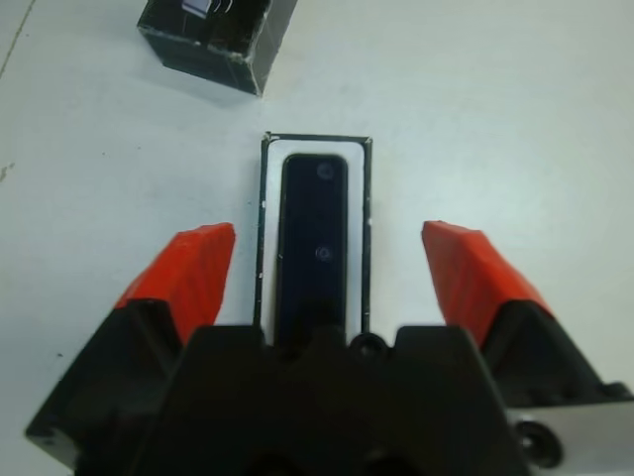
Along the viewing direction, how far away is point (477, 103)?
15.3 cm

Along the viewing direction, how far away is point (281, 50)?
15.2 cm

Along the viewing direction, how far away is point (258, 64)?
13.4 cm

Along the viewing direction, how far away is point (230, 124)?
14.8 cm

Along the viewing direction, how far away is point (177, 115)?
14.8 cm

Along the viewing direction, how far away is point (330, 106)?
15.1 cm

